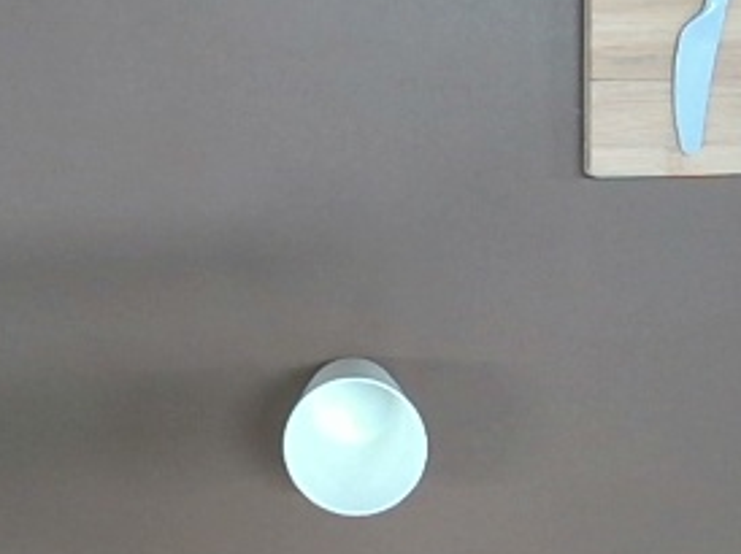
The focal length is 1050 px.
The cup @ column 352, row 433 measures 0.078 metres across.
